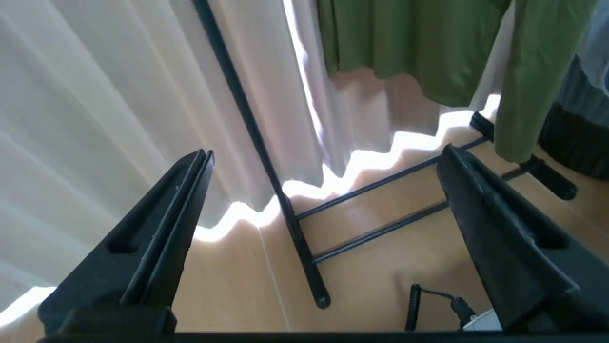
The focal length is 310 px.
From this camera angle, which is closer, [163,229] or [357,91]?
[163,229]

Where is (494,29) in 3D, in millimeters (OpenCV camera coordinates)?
(312, -229, 496)

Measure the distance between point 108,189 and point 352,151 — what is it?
0.70 metres

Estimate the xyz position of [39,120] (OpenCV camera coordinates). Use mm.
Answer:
(-522, -101, 616)

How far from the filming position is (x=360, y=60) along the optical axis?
2.242 feet

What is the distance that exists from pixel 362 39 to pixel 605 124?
624 mm

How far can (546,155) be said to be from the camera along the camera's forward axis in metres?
0.91

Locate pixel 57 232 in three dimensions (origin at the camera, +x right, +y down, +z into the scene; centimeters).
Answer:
(-63.7, 15.9, 80.7)

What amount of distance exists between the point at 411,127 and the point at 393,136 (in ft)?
0.24

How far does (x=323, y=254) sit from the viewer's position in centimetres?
85.1

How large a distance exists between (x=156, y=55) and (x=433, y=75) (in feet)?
1.82

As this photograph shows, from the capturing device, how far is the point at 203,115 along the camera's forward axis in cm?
73.6

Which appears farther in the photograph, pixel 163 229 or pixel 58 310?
pixel 163 229

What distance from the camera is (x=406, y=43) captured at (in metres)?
0.61

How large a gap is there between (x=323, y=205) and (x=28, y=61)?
2.466 ft

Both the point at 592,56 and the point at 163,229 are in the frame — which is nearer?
the point at 163,229

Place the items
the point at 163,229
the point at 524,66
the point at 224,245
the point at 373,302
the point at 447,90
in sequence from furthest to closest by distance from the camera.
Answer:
the point at 224,245, the point at 373,302, the point at 447,90, the point at 524,66, the point at 163,229

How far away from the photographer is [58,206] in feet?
2.47

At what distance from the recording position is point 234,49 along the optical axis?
27.20 inches

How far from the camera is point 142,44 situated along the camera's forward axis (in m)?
0.60

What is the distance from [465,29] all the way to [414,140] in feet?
1.81

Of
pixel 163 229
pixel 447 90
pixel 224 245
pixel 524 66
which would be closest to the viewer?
pixel 163 229

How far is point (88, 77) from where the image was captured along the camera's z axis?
59.0cm
